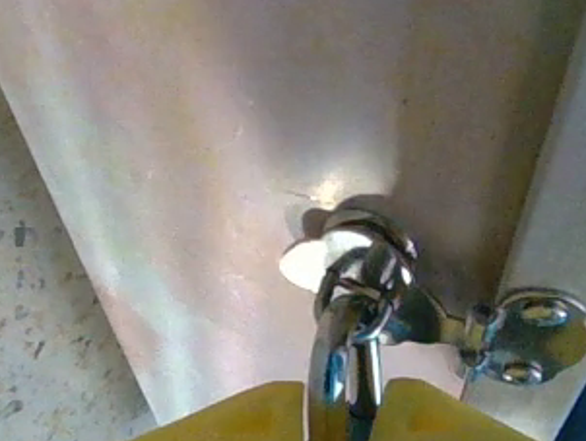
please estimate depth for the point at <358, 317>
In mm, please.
87 mm

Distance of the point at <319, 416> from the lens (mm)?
80 mm

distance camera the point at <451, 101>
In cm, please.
7 cm

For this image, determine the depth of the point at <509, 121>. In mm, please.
70 mm

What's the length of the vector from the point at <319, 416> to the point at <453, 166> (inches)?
1 in

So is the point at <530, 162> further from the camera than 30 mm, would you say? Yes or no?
yes

